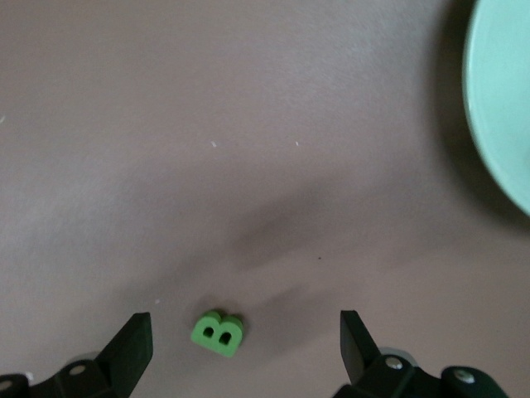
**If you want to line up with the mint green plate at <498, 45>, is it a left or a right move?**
Right.

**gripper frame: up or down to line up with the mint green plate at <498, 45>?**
Up.

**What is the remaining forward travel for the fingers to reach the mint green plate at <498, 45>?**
1.0in.

